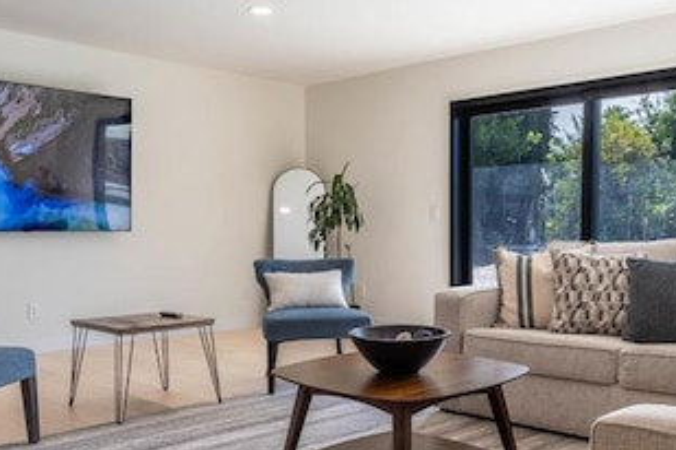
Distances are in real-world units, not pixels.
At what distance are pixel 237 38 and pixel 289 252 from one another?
6.80 feet

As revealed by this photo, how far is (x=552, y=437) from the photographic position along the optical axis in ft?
10.2

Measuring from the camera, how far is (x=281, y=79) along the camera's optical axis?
22.1ft

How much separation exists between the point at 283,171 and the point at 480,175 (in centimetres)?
197

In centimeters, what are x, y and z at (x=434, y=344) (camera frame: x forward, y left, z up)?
(243, -33, -41)

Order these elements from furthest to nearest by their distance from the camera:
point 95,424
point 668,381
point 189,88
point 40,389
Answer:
point 189,88, point 40,389, point 95,424, point 668,381

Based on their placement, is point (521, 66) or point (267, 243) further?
point (267, 243)

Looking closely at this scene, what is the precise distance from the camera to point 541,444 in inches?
118

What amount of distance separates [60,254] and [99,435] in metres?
2.52

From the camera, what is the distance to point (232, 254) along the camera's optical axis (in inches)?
254

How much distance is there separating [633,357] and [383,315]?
3.44m

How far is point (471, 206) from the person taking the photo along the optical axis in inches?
226

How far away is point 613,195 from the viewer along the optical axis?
16.0 feet

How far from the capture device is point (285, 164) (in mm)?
6860

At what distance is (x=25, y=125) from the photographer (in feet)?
16.9

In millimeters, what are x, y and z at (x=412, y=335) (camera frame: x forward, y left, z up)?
(2575, -270, -401)

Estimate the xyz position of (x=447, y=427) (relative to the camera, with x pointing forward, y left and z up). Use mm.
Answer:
(3280, -510, -942)

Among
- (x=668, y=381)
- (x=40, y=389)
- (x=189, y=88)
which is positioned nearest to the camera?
(x=668, y=381)

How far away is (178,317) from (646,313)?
234 centimetres

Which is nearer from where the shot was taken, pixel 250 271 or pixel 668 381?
pixel 668 381

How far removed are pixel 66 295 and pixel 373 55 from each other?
9.67 ft

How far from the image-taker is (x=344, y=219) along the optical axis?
6.32 m

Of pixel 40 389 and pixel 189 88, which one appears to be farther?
pixel 189 88
